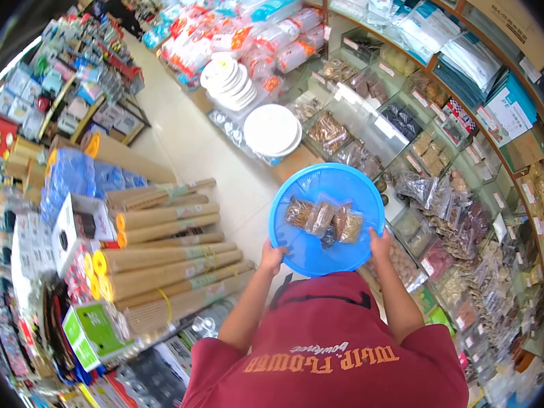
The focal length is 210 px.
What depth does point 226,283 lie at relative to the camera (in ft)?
3.633

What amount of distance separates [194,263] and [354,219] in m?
0.749

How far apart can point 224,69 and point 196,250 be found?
886 mm

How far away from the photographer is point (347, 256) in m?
0.648

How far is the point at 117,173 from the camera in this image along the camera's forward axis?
1.044m

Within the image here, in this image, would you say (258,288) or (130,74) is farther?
(130,74)

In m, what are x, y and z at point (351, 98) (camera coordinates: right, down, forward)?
(0.343, -0.466, 0.783)

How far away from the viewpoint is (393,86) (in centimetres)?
75.8

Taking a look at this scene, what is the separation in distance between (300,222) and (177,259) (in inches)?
22.53

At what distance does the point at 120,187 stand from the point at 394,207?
4.899 ft

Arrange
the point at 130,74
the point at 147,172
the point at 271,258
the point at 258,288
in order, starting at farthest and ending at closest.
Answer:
the point at 130,74
the point at 147,172
the point at 271,258
the point at 258,288

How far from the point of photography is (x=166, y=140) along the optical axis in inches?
83.85

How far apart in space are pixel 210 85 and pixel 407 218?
3.255 ft

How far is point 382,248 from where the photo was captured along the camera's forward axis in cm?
54.5

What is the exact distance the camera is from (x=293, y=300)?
0.446 meters

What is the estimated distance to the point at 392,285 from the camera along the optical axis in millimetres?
439

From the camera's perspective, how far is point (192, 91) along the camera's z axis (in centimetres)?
90.3

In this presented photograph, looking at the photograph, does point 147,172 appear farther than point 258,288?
Yes

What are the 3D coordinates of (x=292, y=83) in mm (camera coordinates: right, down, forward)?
(102, -619, 945)

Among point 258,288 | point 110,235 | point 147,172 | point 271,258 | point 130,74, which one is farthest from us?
point 130,74

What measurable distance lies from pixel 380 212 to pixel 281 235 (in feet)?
1.074

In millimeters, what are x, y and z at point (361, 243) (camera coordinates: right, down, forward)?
(300, 132, 647)

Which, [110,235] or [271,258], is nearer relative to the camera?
[271,258]
